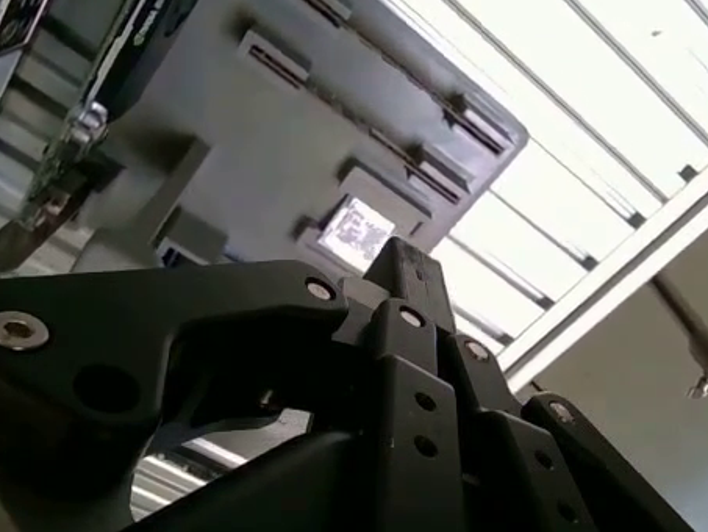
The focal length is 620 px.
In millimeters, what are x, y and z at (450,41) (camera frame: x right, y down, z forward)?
(52, -119, 331)

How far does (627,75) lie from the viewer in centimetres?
33.9

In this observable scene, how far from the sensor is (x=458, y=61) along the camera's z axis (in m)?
0.336

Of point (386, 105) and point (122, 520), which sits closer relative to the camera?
point (122, 520)

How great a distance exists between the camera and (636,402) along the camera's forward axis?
1.402 metres

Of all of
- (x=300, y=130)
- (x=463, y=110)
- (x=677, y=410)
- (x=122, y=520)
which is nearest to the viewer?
(x=122, y=520)

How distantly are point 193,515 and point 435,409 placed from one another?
0.040 metres

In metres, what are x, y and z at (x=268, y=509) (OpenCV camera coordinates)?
(-0.010, 0.028, 0.069)

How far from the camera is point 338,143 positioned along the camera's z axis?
0.353m

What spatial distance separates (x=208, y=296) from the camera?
9.5 centimetres

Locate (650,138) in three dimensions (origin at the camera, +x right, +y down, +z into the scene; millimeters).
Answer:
(174, -74, 356)

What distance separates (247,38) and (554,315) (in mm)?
263

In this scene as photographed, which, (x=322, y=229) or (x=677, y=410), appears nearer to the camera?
(x=322, y=229)

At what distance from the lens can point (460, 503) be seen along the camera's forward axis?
0.243 feet

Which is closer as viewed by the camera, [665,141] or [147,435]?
[147,435]

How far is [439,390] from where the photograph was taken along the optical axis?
3.80 inches

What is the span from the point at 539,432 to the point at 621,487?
0.052ft

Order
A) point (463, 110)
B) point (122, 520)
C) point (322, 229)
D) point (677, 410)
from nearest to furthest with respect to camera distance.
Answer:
point (122, 520) < point (463, 110) < point (322, 229) < point (677, 410)

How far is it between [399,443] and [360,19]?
0.283 m

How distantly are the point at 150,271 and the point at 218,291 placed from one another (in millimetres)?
10

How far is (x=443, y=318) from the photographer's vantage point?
0.428 ft

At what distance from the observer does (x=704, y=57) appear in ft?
1.093
